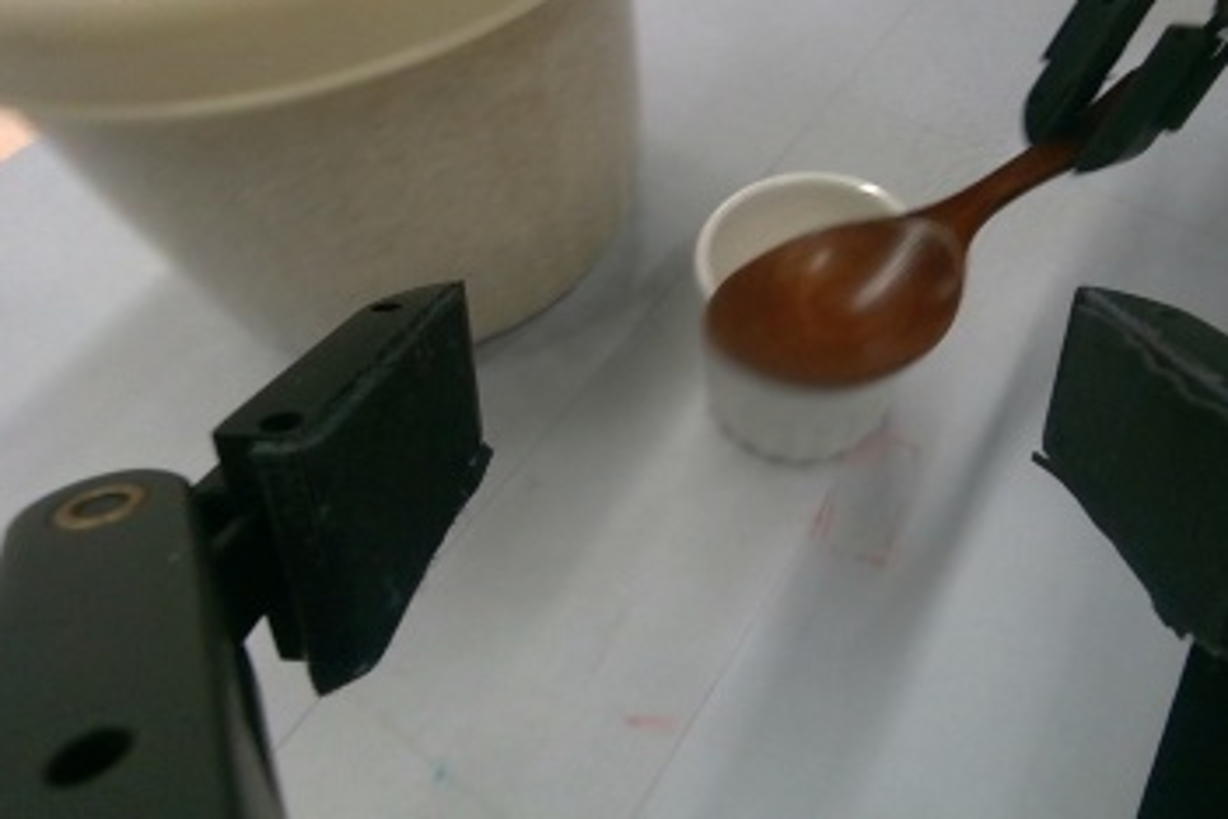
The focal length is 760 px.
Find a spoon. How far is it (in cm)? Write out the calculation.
Position in the image: (841, 302)
Edges: (891, 219), (938, 340)
Apparent span = sqrt((938 - 891)^2 + (340 - 219)^2) = 130 px
Real span: about 3.3 cm
Distance = focal length * real span / apparent span = 760 * 3.3 / 130 = 19.3 cm
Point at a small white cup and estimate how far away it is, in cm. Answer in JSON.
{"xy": [799, 425], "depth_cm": 22.6}
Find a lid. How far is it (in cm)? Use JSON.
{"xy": [92, 47], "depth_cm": 14.4}
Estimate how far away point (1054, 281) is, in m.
0.28
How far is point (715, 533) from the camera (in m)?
0.24
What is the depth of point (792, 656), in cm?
21.7
